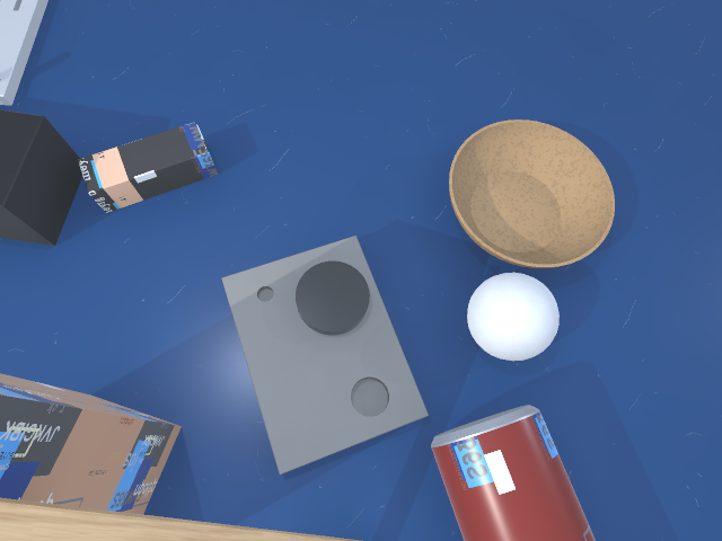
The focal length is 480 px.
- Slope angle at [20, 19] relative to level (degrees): 0°
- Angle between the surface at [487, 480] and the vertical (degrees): 59°
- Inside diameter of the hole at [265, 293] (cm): 1 cm
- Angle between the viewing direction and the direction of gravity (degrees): 21°
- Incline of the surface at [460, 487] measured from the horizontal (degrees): 62°
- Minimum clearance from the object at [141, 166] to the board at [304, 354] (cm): 9 cm
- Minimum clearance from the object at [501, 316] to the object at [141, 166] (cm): 21 cm
